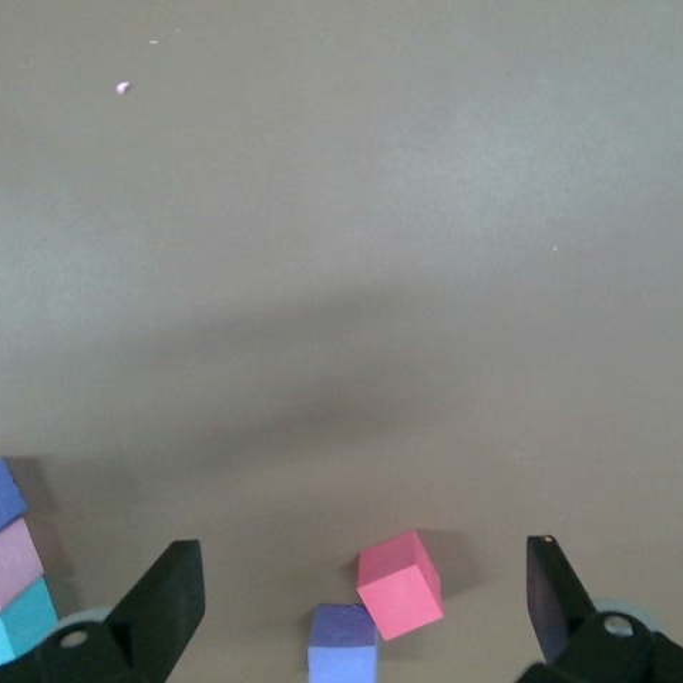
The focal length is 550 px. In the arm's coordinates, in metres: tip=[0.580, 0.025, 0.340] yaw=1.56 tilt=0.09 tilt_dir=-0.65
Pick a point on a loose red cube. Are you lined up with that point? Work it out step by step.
Loose red cube: pixel (400, 582)
Spot straight below the gripper: (406, 340)
Error right in the picture: about -0.006 m
Error up in the picture: about -0.208 m
Picture right, in the arm's axes = (cos(yaw), sin(yaw)) = (cos(1.56), sin(1.56)) = (0.011, 1.000)
Picture up, in the arm's axes = (-sin(yaw), cos(yaw)) = (-1.000, 0.011)
Move = error right * picture right + error up * picture up = -0.006 * (0.011, 1.000) + (-0.208) * (-1.000, 0.011) = (0.208, -0.008) m
Goal = tip + move = (0.580, 0.025) + (0.208, -0.008) = (0.788, 0.017) m
Distance to move = sqrt(0.208^2 + (-0.008)^2) = 0.208 m
Lined up (within 0.02 m)? 0.208 >= 0.02, so no
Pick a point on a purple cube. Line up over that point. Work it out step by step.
Purple cube: pixel (345, 643)
Spot straight below the gripper: (406, 340)
Error right in the picture: about -0.059 m
Error up in the picture: about -0.277 m
Picture right, in the arm's axes = (cos(yaw), sin(yaw)) = (cos(1.56), sin(1.56)) = (0.011, 1.000)
Picture up, in the arm's axes = (-sin(yaw), cos(yaw)) = (-1.000, 0.011)
Move = error right * picture right + error up * picture up = -0.059 * (0.011, 1.000) + (-0.277) * (-1.000, 0.011) = (0.276, -0.062) m
Goal = tip + move = (0.580, 0.025) + (0.276, -0.062) = (0.856, -0.037) m
Distance to move = sqrt(0.276^2 + (-0.062)^2) = 0.283 m
Lined up to begin with (within 0.02 m)? 0.283 >= 0.02, so no
